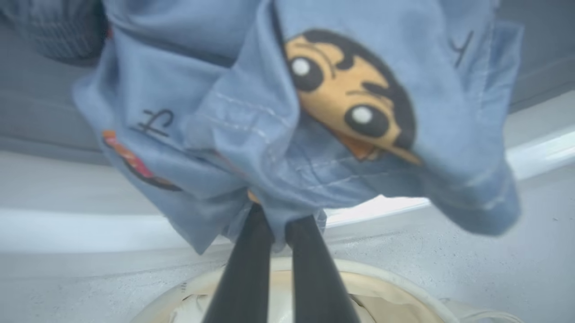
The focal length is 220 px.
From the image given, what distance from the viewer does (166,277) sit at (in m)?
0.211

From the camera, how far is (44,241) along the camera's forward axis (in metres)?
0.139

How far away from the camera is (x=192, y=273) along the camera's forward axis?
8.22 inches
